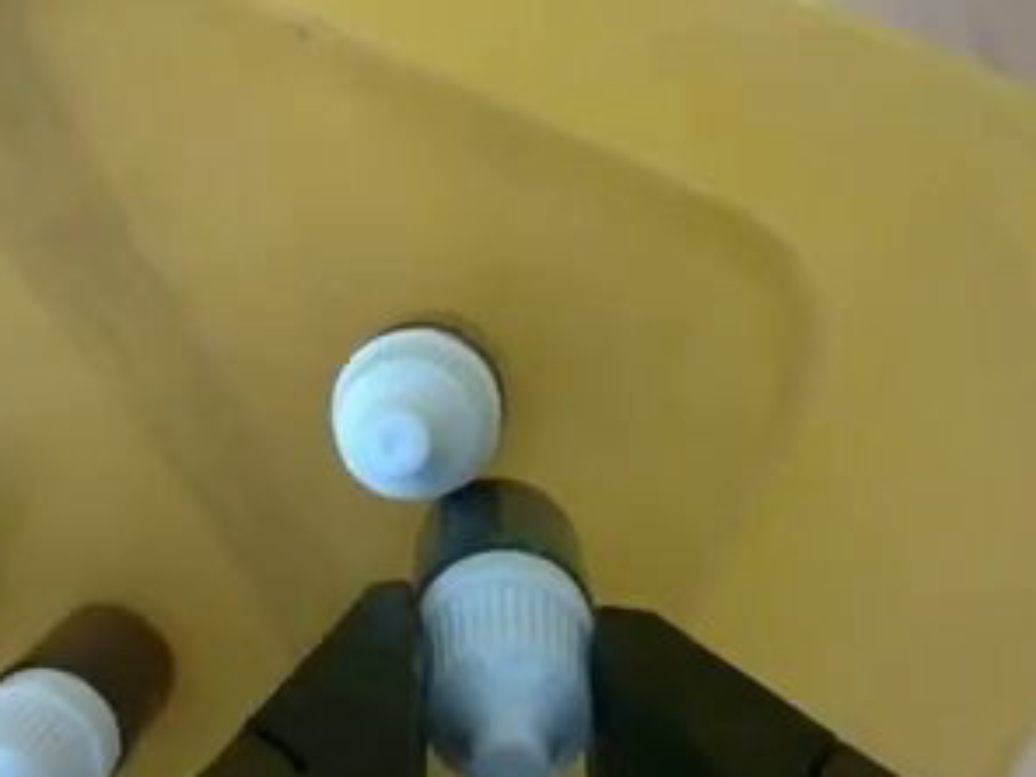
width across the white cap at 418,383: 1.9cm
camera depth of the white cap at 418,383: 12.4cm
